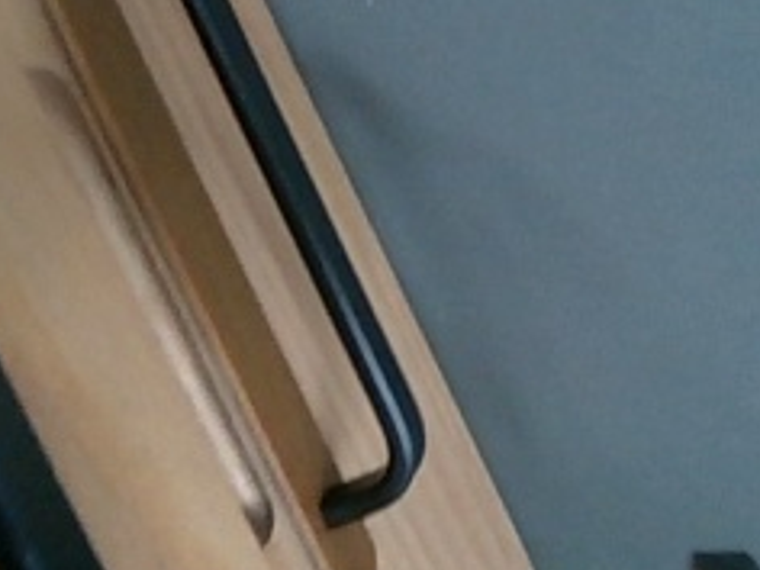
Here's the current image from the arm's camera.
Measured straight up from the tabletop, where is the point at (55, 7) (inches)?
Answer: 6 inches.
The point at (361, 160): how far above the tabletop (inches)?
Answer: 0 inches.
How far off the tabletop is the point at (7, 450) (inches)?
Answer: 11 inches.
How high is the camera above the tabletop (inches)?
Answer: 16 inches.
